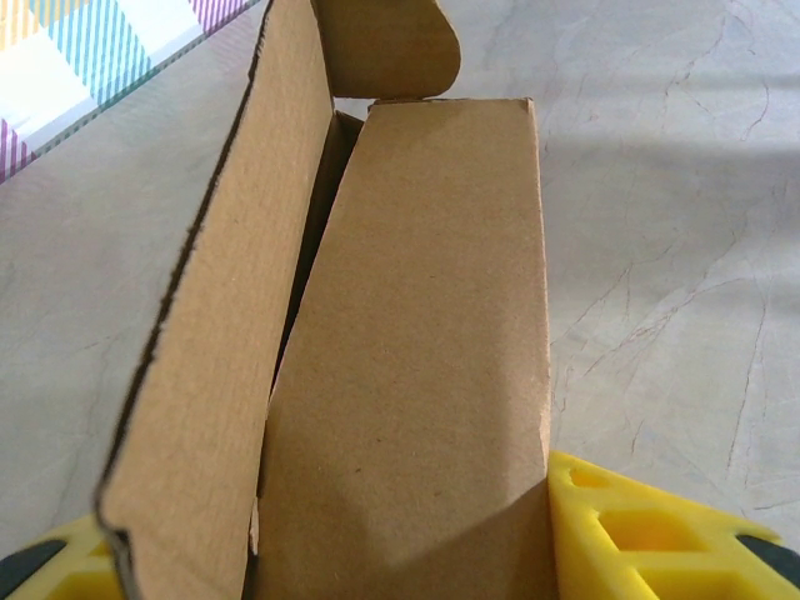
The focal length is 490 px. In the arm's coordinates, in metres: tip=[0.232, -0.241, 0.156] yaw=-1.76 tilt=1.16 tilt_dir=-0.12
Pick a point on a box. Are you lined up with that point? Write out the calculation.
Box: at (365, 259)
Going straight down, the gripper lands at: (397, 487)
Error right in the picture ≈ -0.004 m
Error up in the picture ≈ 0.043 m
Picture right, in the arm's axes = (cos(yaw), sin(yaw)) = (cos(-1.76), sin(-1.76)) = (-0.188, -0.982)
Picture up, in the arm's axes = (-sin(yaw), cos(yaw)) = (0.982, -0.188)
Move = error right · picture right + error up · picture up = -0.004 · (-0.188, -0.982) + 0.043 · (0.982, -0.188) = (0.043, -0.004) m
Goal = tip + move = (0.232, -0.241) + (0.043, -0.004) = (0.275, -0.245) m
Distance to move = √(0.043² + (-0.004)²) = 0.043 m
Lined up (within 0.02 m)? 0.043 ≥ 0.02, so no
